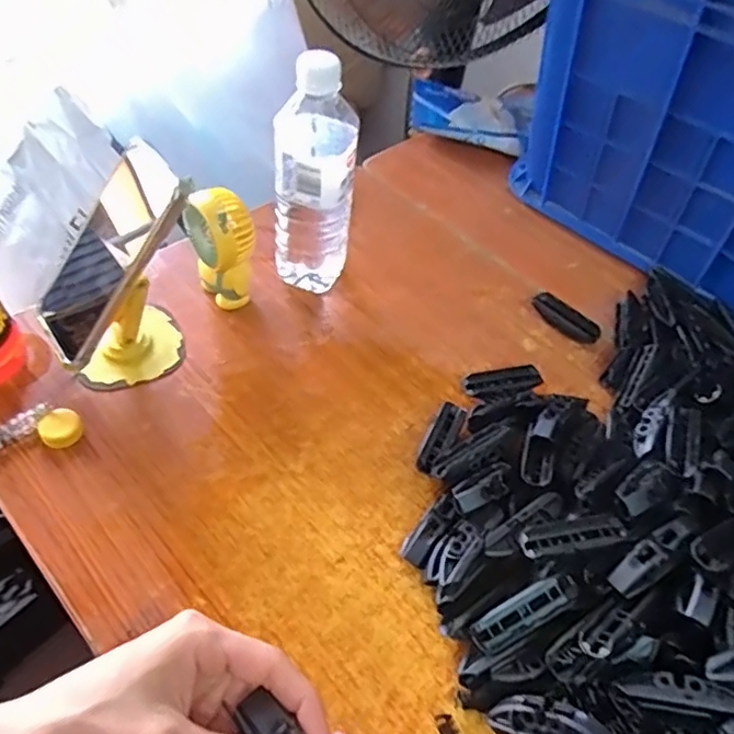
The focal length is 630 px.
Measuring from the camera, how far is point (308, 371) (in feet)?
1.81

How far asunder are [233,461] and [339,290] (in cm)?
21.2

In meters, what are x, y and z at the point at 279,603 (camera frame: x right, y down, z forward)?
(-0.058, 0.158, 0.422)

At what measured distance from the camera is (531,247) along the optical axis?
69.9 centimetres

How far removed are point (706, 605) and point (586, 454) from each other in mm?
131

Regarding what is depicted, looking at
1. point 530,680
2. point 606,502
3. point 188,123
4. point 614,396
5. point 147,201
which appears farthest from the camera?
point 188,123

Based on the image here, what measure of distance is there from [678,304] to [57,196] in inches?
28.52

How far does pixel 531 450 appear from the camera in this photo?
47.1cm

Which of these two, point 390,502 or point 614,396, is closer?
point 390,502

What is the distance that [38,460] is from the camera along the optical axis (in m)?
0.48

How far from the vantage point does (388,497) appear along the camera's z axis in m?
0.48

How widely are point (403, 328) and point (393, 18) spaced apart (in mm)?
366

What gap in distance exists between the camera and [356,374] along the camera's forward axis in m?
0.56

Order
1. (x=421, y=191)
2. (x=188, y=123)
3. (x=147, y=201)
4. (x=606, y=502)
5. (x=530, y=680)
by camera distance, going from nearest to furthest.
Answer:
(x=530, y=680)
(x=606, y=502)
(x=147, y=201)
(x=421, y=191)
(x=188, y=123)

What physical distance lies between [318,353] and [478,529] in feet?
0.73

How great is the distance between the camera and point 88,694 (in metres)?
0.25

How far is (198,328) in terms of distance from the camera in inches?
22.44

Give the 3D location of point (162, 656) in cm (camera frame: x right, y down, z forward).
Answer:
(-8.3, 11.8, 25.7)

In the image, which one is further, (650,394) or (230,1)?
(230,1)

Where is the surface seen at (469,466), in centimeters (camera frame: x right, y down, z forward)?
(7.7, 7.5, 47.6)

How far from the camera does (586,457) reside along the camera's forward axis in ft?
1.57

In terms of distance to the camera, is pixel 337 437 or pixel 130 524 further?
pixel 337 437

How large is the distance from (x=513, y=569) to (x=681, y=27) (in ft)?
1.40
